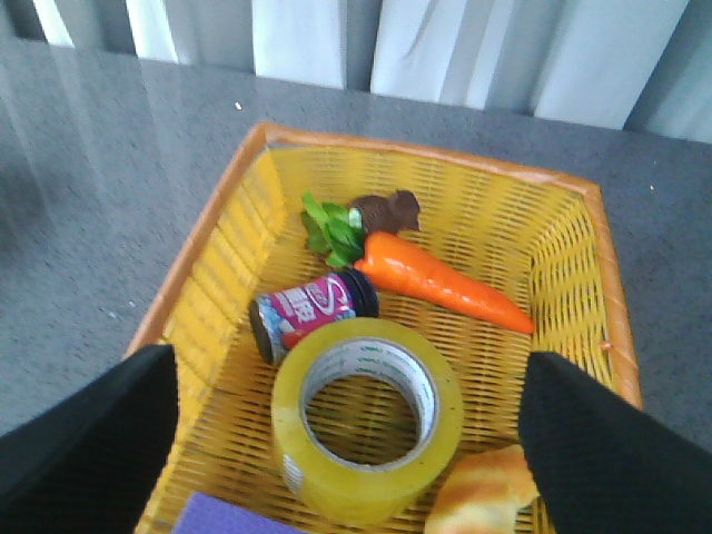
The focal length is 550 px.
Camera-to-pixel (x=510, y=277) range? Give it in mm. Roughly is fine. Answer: 442 mm
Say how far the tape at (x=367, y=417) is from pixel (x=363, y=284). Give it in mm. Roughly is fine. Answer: 88 mm
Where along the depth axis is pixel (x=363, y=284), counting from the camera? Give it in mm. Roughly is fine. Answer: 376 mm
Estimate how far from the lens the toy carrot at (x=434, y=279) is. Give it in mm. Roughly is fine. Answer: 392 mm
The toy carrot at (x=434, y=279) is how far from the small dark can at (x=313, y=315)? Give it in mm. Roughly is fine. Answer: 94 mm
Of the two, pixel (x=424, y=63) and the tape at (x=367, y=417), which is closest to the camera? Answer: the tape at (x=367, y=417)
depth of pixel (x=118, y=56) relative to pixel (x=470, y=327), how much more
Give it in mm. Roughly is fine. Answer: 204 mm
